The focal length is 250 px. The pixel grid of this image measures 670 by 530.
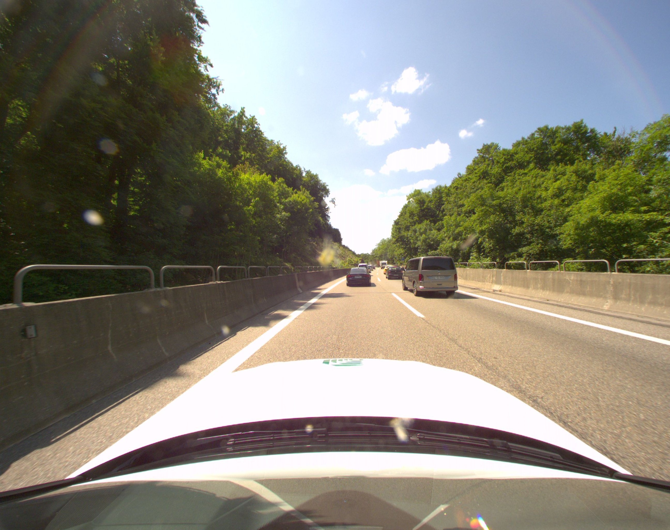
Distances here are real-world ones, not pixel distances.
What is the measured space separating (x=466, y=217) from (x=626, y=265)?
18.7 m

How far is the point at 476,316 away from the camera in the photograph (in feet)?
23.9

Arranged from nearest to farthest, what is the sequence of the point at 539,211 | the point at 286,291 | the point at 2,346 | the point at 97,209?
the point at 2,346 → the point at 286,291 → the point at 97,209 → the point at 539,211

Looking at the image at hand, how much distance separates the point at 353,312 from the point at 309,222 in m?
61.5

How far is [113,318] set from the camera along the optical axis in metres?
3.42

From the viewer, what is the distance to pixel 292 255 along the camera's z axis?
58.4 meters

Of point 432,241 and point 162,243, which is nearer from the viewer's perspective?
point 162,243

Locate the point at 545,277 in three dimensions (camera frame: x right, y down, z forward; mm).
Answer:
(8533, 550, 10419)

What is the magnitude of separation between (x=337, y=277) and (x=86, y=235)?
23.7 m

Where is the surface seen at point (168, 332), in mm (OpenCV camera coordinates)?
(-2961, 1188, 4348)

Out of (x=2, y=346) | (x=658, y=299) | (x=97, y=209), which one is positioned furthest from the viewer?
(x=97, y=209)

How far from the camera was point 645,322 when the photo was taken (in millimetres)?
6161

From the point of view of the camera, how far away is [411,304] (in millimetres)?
9468

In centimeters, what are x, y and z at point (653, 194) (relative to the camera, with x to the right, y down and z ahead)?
(1548, -337, 1237)

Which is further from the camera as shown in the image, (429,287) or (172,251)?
(172,251)

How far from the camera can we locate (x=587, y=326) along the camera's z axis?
5.88 meters

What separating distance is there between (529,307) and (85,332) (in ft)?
36.4

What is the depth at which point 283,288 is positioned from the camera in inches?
457

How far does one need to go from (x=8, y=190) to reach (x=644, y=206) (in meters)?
33.4

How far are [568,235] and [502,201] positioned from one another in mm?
9161

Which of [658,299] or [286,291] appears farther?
[286,291]

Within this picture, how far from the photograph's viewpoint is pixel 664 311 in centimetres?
635

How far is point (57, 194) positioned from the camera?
12.1 metres
